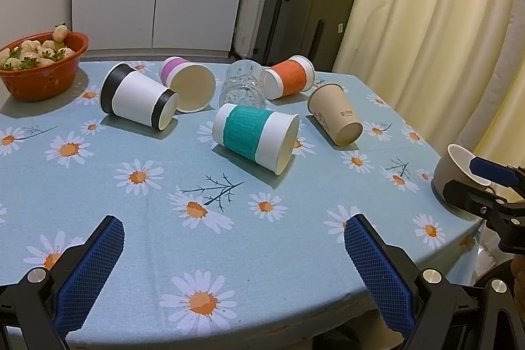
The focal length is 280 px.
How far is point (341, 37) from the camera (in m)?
1.30
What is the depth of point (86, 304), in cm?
7.1
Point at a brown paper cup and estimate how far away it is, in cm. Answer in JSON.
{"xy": [328, 103], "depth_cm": 41.6}
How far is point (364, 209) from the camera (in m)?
0.32
